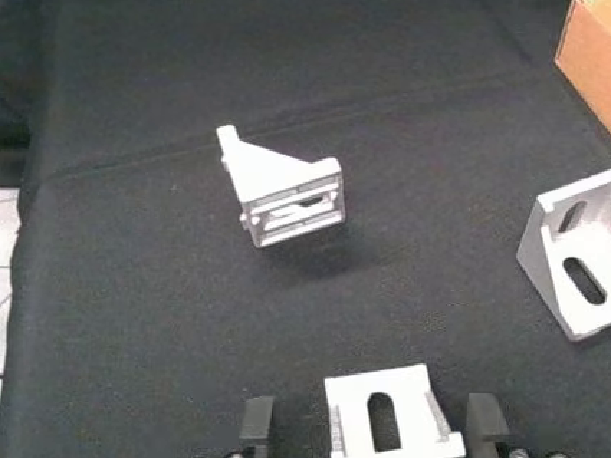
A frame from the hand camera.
Comparing how far the spot at (x=278, y=300) and the spot at (x=534, y=414) are from the camera, the farther is the spot at (x=278, y=300).
Between the spot at (x=482, y=442) and the spot at (x=15, y=396), the lens is nearest to the spot at (x=482, y=442).
The estimated depth of the spot at (x=486, y=243) from the camera is 9 inches.
Relative to the camera, the spot at (x=466, y=320) sits at a depth of 8 inches.
The depth at the spot at (x=69, y=322) is 9 inches.
